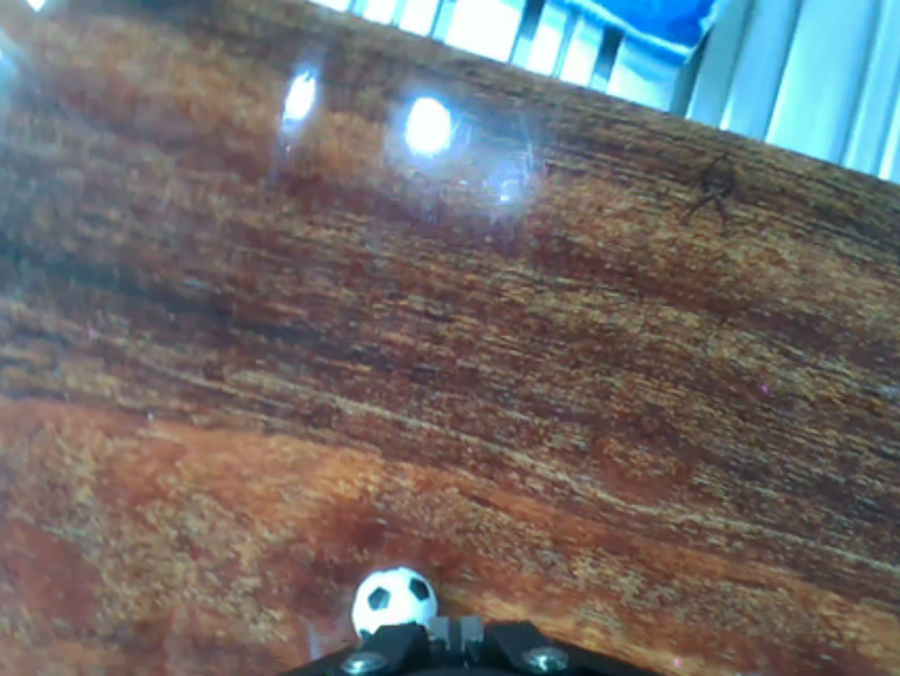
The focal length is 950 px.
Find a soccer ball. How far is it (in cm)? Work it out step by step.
Pixel: (394, 598)
Endpoints: (354, 608), (432, 590)
Apparent size = √((432 − 354)² + (608 − 590)²) = 80 px
True size ≈ 3.3 cm
Depth = focal length × true size ÷ apparent size = 950 × 3.3 ÷ 80 = 39.2 cm
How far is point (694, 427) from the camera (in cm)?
43.6
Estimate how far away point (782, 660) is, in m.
0.44
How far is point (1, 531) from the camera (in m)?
0.41
